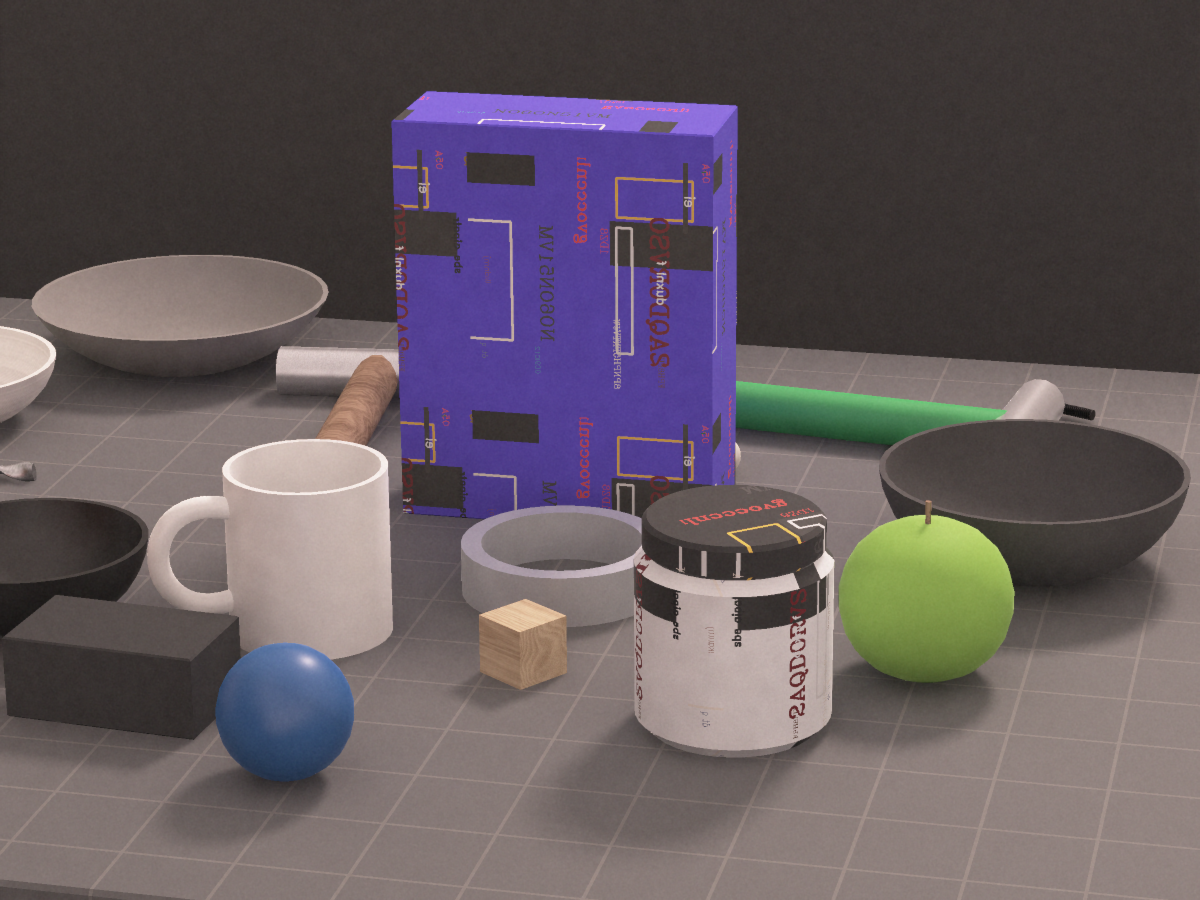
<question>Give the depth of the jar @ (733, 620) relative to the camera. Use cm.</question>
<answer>137 centimetres</answer>
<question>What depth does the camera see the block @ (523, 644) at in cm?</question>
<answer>146 centimetres</answer>
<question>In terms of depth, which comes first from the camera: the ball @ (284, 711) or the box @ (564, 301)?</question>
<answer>The ball</answer>
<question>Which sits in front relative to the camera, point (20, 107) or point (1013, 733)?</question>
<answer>Point (1013, 733)</answer>
